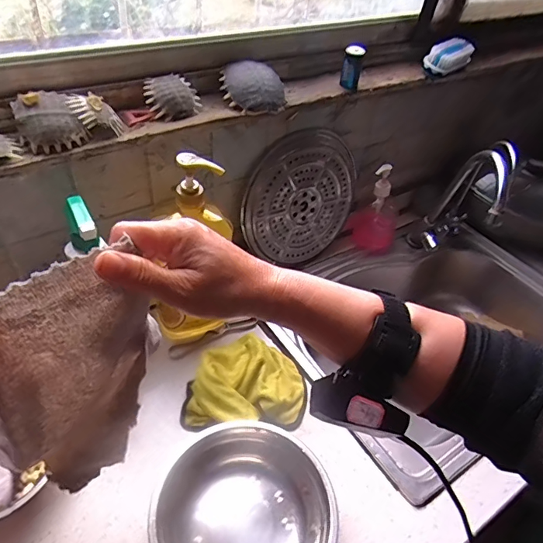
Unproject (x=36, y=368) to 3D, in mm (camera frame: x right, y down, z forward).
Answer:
(-154, 64, 293)

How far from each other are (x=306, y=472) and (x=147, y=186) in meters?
0.44

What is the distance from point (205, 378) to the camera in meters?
0.63

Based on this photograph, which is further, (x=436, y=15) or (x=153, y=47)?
(x=436, y=15)

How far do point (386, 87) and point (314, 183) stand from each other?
8.30 inches

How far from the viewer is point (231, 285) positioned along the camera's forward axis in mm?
298

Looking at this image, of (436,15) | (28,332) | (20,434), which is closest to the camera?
(28,332)

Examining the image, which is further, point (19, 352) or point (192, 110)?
point (192, 110)

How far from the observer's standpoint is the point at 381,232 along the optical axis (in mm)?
913

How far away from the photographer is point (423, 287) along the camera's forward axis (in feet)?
3.99

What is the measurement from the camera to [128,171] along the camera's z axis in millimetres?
604

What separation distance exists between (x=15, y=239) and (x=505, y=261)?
37.21 inches

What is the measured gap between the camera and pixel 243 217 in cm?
76.8

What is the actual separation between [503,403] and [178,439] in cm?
44.0

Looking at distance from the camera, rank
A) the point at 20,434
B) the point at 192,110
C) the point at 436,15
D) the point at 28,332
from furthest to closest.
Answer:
the point at 436,15 → the point at 192,110 → the point at 20,434 → the point at 28,332

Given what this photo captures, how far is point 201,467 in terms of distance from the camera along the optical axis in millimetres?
540

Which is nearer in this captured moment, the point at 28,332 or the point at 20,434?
the point at 28,332

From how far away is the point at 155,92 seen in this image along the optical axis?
60.6 cm

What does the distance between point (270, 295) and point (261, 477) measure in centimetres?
37.0

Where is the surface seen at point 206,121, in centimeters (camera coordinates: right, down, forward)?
(-9.2, -21.3, 63.4)

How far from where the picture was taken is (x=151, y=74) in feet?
2.06

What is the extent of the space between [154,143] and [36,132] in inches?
5.59

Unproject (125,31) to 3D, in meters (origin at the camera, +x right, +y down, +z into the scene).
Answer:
(-0.239, -0.392, 0.730)
